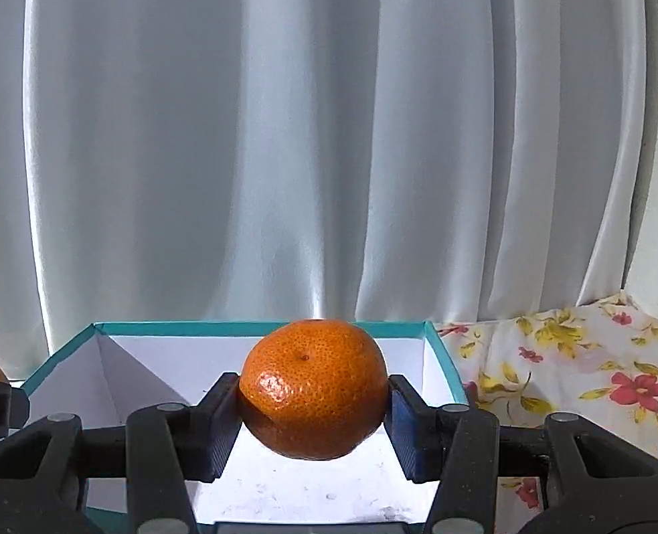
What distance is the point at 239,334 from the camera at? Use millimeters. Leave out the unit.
383
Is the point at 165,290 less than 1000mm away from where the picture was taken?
yes
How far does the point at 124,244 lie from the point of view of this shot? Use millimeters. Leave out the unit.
466
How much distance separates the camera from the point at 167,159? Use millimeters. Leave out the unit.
451
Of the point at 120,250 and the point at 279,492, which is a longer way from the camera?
point at 120,250
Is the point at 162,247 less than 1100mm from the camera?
yes
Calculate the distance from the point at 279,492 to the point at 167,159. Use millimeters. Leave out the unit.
313
